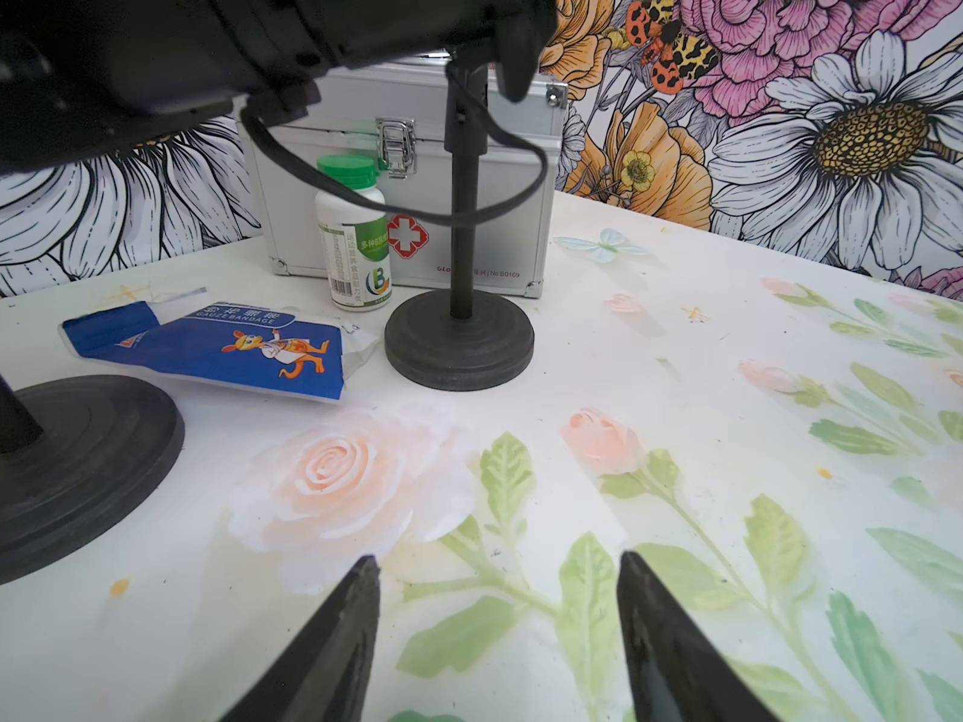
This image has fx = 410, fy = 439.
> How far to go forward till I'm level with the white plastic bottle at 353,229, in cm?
24.9 cm.
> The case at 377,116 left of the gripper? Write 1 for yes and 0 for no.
1
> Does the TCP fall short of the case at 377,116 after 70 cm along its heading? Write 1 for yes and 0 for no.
0
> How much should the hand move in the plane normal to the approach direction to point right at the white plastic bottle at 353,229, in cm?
11.3 cm to the left; 2.6 cm up.
